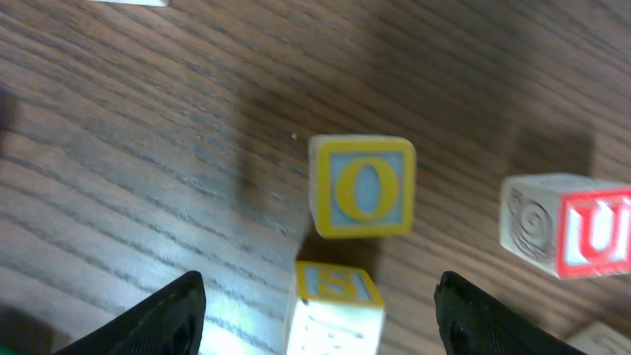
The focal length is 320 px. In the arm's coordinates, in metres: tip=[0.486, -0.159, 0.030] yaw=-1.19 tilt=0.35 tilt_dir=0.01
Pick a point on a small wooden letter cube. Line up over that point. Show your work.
Small wooden letter cube: at (564, 210)
Spot straight below the gripper: (304, 250)
Offset right in the image: about 0.083 m
Offset up in the image: about 0.022 m
Image right, in the arm's axes = (cos(yaw), sin(yaw)) = (cos(-1.19), sin(-1.19)) = (0.372, -0.928)
Image up, in the arm's axes = (-sin(yaw), cos(yaw)) = (0.928, 0.372)
Move = offset right * image right + offset up * image up = 0.083 * (0.372, -0.928) + 0.022 * (0.928, 0.372) = (0.051, -0.069) m
Goal = tip + move = (0.486, -0.159) + (0.051, -0.069) = (0.537, -0.228) m
Length of the move = sqrt(0.051^2 + (-0.069)^2) = 0.086 m
Lined up before moving (within 0.02 m)? 0.086 >= 0.02, so no
